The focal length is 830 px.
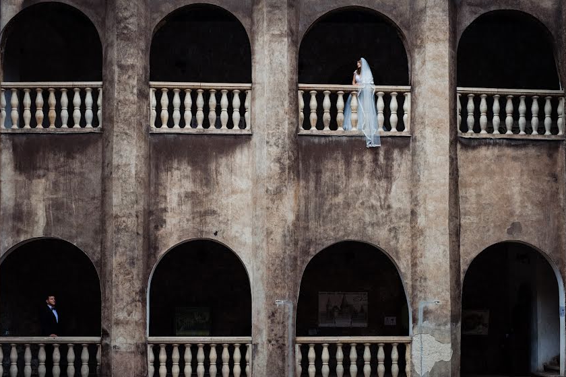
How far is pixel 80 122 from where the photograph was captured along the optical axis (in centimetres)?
1655

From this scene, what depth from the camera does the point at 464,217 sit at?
14601 millimetres

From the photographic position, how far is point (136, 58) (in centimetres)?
1426

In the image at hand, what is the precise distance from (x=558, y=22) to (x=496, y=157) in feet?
9.11

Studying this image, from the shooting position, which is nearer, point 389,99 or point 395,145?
point 395,145

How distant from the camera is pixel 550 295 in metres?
16.2

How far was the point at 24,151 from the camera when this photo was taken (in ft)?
47.3

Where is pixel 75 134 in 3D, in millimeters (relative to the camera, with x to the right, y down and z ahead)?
(-3622, -937, 14453)

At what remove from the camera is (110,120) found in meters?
14.2

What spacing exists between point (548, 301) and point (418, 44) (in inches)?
226

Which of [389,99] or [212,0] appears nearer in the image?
[212,0]

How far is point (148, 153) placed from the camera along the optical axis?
14.4 m

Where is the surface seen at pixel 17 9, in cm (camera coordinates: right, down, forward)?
(-470, -316, 1462)

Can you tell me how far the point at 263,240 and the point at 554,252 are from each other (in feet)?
17.1

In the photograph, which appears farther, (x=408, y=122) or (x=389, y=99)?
(x=389, y=99)

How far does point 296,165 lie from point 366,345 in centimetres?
333

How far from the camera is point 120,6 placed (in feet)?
46.7

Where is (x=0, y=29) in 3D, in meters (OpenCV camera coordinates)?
(-4.97, -2.79, 14.55)

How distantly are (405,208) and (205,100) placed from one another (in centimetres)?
587

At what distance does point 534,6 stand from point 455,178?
11.6ft

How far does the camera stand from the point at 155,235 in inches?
563
